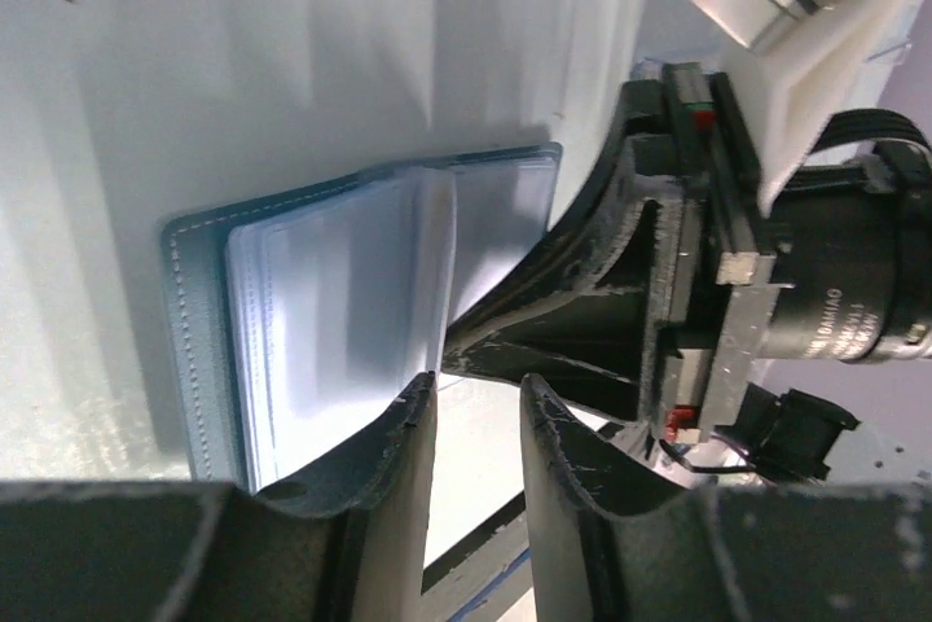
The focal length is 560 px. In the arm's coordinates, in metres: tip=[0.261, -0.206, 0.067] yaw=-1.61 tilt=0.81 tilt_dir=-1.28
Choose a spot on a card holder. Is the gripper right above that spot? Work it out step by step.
Card holder: pixel (321, 277)
Where the gripper would land: (358, 298)
Error right in the picture ≈ -0.011 m
Error up in the picture ≈ 0.014 m
Picture right, in the arm's axes = (cos(yaw), sin(yaw)) = (cos(-1.61), sin(-1.61)) = (-0.039, -0.999)
Picture up, in the arm's axes = (-sin(yaw), cos(yaw)) = (0.999, -0.039)
Move = error right · picture right + error up · picture up = -0.011 · (-0.039, -0.999) + 0.014 · (0.999, -0.039) = (0.014, 0.010) m
Goal = tip + move = (0.261, -0.206) + (0.014, 0.010) = (0.275, -0.196) m
Distance to move = √(0.014² + 0.010²) = 0.017 m
Lined up (within 0.02 m)? 0.017 < 0.02, so yes
